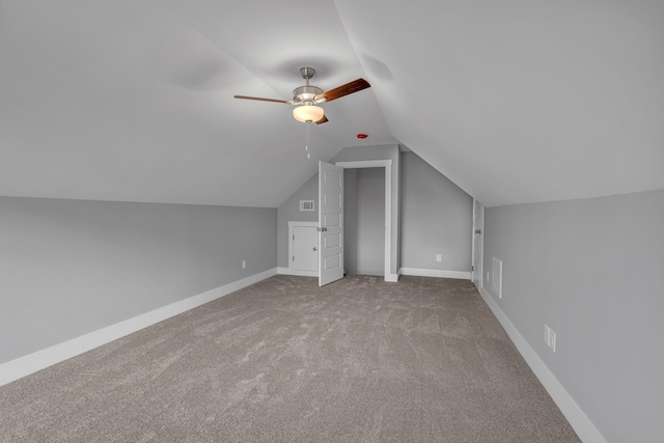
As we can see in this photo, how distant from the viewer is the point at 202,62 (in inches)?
87.7

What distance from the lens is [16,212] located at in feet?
7.30

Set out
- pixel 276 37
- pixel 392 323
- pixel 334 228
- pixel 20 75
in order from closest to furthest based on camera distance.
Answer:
1. pixel 20 75
2. pixel 276 37
3. pixel 392 323
4. pixel 334 228

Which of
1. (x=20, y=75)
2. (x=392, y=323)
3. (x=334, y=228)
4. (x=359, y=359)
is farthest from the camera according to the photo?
(x=334, y=228)

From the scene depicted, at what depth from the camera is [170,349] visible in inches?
106

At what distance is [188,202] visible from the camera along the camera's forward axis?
3799 mm

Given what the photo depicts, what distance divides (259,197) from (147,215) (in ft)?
6.36

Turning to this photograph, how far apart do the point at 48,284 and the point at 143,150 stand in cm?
123

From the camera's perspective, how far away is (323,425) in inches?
67.9

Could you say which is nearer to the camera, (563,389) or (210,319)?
(563,389)

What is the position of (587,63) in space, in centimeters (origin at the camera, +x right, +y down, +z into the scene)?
(73, -45, 91)

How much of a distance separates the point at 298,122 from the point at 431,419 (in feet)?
10.4

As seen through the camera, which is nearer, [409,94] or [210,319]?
[409,94]

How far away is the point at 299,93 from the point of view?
2.56 metres

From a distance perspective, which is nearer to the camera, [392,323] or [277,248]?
[392,323]

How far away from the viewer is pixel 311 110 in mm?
2510

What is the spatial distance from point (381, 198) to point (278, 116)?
3.15 meters

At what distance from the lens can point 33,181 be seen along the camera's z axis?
2.21m

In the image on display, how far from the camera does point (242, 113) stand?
9.87 ft

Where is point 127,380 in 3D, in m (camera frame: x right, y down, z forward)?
(-1.40, 1.08, 2.18)

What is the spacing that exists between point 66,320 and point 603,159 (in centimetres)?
355

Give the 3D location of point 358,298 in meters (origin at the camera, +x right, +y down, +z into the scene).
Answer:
(0.36, 1.04, 4.33)

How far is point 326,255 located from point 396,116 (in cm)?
259
